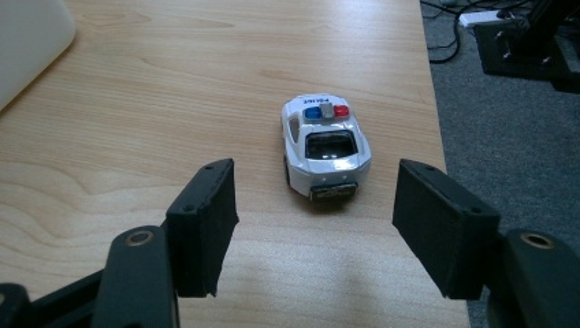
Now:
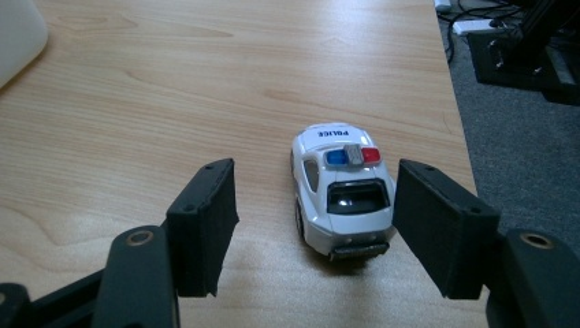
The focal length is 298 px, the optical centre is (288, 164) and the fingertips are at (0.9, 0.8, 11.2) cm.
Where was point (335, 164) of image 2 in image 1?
[311, 118]
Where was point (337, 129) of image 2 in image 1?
[319, 97]
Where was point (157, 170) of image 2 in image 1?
[170, 136]
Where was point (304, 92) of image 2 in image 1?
[295, 71]
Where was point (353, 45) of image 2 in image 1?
[341, 31]
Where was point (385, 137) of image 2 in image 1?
[364, 107]
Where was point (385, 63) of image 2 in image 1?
[368, 45]
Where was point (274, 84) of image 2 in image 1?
[269, 65]
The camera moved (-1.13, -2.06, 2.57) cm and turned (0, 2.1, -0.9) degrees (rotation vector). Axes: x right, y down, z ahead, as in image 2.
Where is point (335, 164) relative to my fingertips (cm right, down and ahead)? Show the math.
Same point in image 1: (311, 118)
Lens distortion: small
Corrected for the turn = (311, 118) rotated by (0, -2.1, 0.9) degrees = (301, 118)
Shift in y = 118 - 164 = -46 px
Pixels from centre = 118 - 164 = -46 px
Depth = (focal length * move down - pixels from centre * move ahead) / shift = (298 * (-2.06) - (-46) * 2.57) / (-46) = (-613.88 - (-118.22)) / (-46) = -495.66 / (-46) = 10.8 cm
Right of the camera = (x - centre x) * depth / focal length = (335 - 288) * 10.8 / 298 = 1.7 cm
Down from the camera = (y - centre y) * depth / focal length = (164 - 164) * 10.8 / 298 = 0.0 cm
Offset = (right, down, depth) - fingertips = (1.7, 0.0, 10.8) - (0.9, 0.8, 11.2) = (0.8, -0.8, -0.4) cm
Is that point where the fingertips would close? yes
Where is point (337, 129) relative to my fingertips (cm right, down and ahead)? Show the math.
Same point in image 1: (319, 97)
Lens distortion: small
Corrected for the turn = (319, 97) rotated by (0, -2.1, 0.9) degrees = (309, 98)
Shift in y = 98 - 129 = -31 px
Pixels from centre = 98 - 164 = -66 px
Depth = (focal length * move down - pixels from centre * move ahead) / shift = (298 * (-2.06) - (-66) * 2.57) / (-31) = (-613.88 - (-169.62)) / (-31) = -444.26 / (-31) = 14.3 cm
Right of the camera = (x - centre x) * depth / focal length = (337 - 288) * 14.3 / 298 = 2.4 cm
Down from the camera = (y - centre y) * depth / focal length = (129 - 164) * 14.3 / 298 = -1.7 cm
Offset = (right, down, depth) - fingertips = (2.4, -1.7, 14.3) - (0.9, 0.8, 11.2) = (1.5, -2.5, 3.1) cm
Is that point where the fingertips would close? no
